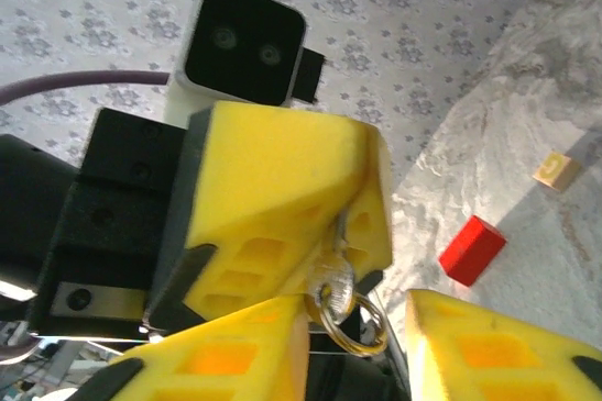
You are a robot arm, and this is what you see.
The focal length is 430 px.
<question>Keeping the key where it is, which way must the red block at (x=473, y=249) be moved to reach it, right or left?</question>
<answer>left</answer>
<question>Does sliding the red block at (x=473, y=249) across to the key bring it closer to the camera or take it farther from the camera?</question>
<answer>closer</answer>
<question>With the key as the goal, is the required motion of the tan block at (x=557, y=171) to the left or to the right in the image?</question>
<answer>left</answer>
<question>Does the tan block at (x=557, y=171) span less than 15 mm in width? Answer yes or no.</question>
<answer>No.</answer>
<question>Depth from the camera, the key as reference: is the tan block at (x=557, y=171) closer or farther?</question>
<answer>farther</answer>
